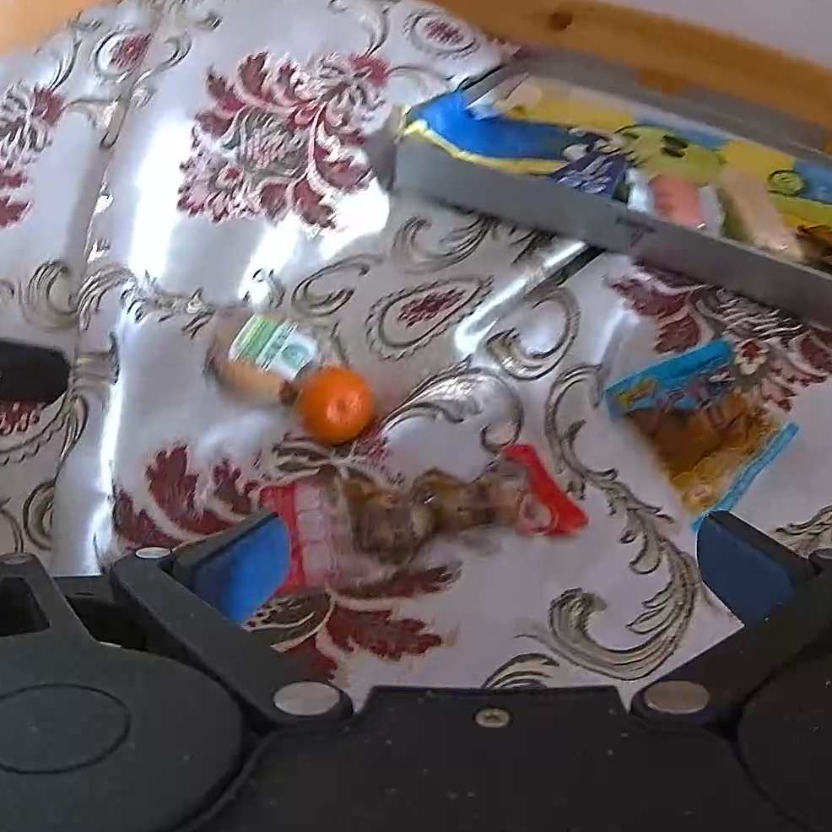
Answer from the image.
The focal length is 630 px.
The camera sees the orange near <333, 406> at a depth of 30.3 cm.
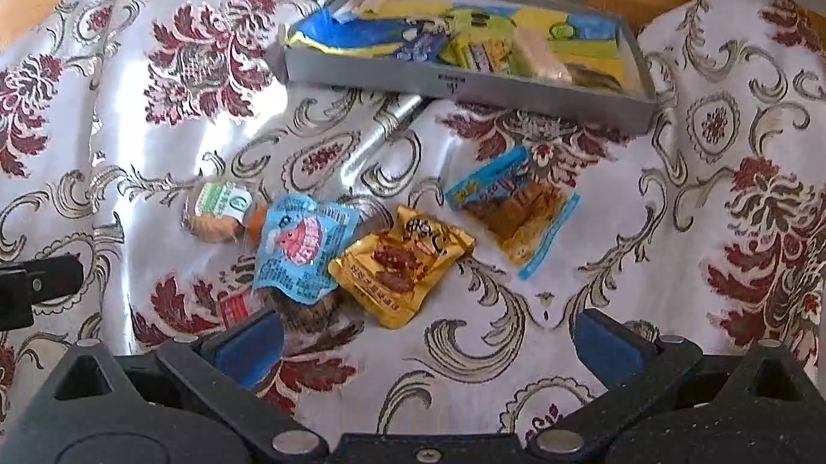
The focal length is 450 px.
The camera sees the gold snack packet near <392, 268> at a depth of 30.5 cm.
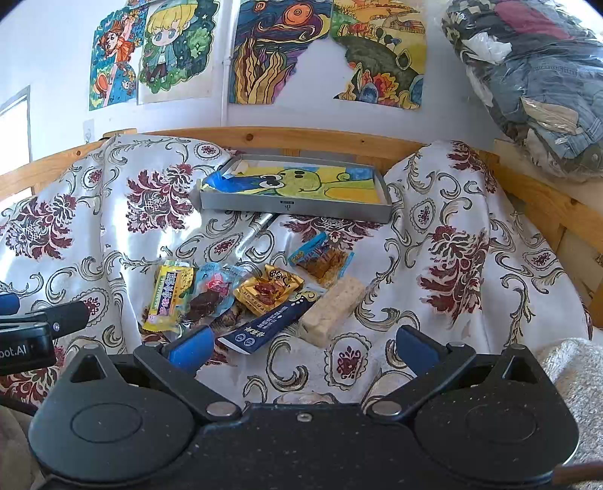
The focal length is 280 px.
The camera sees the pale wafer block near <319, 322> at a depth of 30.6 cm.
